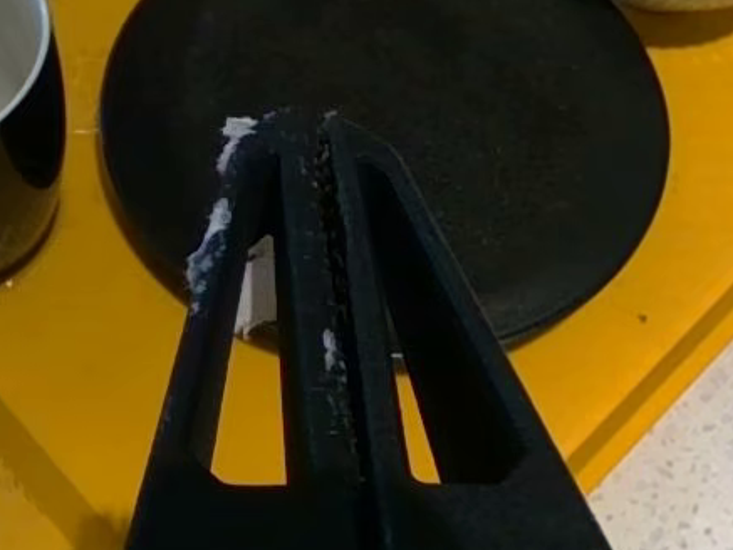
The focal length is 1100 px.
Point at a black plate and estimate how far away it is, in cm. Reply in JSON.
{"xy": [391, 14], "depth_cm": 43.7}
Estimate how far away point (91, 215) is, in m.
0.393
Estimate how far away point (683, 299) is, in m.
0.378
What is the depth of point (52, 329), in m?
0.369
